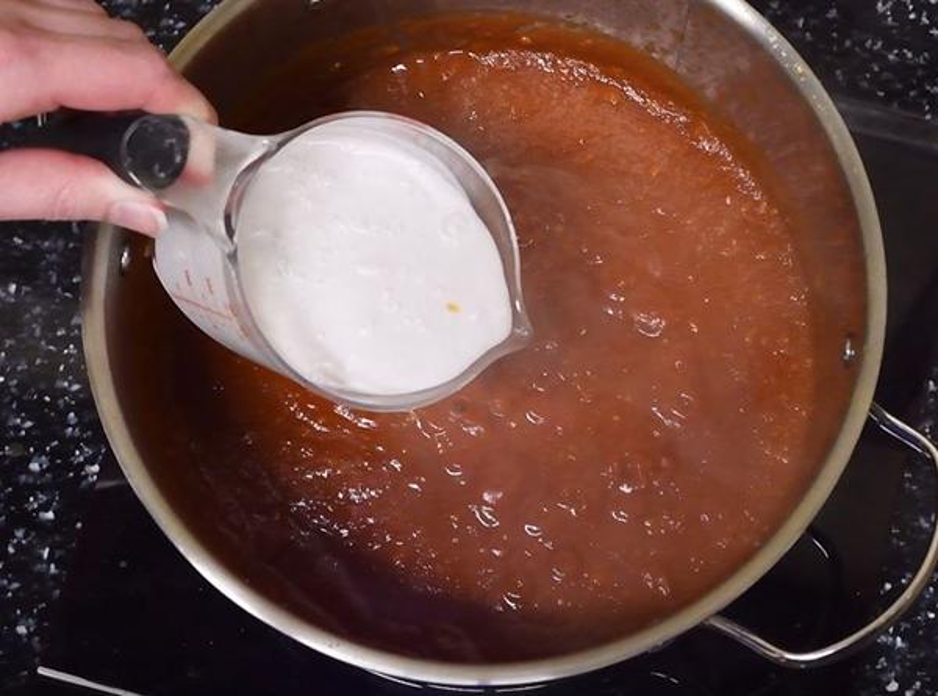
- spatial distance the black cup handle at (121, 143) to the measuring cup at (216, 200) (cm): 3.5
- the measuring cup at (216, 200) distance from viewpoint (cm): 61.4
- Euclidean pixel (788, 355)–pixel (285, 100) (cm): 21.1
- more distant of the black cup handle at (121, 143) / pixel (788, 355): pixel (788, 355)
